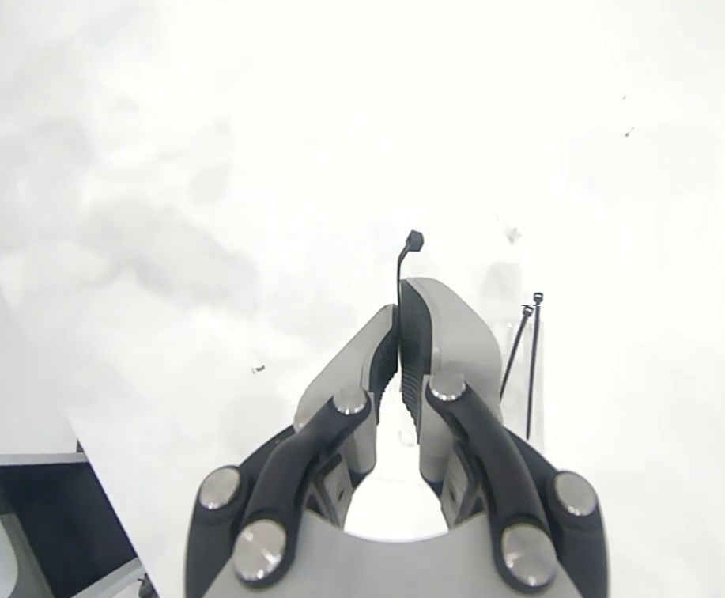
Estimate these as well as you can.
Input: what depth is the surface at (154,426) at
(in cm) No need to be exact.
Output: 32 cm
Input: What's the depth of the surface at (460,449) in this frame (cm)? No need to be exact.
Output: 8 cm
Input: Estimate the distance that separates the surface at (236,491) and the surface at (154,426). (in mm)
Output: 299 mm
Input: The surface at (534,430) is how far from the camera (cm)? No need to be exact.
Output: 20 cm
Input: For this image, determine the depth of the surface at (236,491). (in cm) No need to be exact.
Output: 7 cm
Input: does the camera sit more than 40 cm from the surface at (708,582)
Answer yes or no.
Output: no
